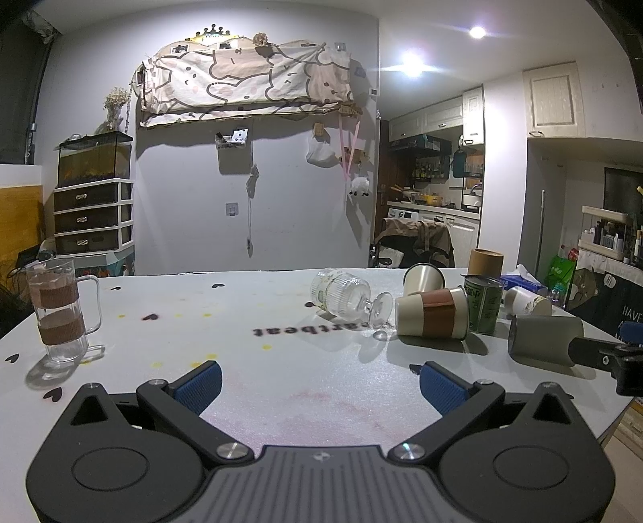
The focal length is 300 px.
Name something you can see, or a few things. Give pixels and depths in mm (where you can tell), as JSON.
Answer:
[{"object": "table", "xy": [281, 386], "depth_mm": 310}, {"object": "glass mug", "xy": [60, 309]}]

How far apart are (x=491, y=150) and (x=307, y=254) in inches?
62.59

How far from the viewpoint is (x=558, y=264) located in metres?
1.595

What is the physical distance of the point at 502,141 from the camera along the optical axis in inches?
62.82

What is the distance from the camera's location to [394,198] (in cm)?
342.9

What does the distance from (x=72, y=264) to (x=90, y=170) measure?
92.8 centimetres

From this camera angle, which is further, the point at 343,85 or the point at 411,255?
the point at 411,255

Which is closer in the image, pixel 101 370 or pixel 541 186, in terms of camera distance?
pixel 101 370

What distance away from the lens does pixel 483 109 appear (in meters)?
1.694

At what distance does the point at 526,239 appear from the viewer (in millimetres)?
1583

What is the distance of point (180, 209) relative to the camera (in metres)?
1.177

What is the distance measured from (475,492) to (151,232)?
1.409 metres

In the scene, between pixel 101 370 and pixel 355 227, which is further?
pixel 355 227

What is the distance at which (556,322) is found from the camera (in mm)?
328

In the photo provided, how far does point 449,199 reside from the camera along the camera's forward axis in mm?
2909

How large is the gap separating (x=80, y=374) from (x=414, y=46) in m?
2.201

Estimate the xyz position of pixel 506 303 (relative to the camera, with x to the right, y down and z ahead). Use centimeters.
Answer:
(36.9, 2.0, 51.3)

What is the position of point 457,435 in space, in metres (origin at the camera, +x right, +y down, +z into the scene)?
(0.035, 0.037, 0.065)
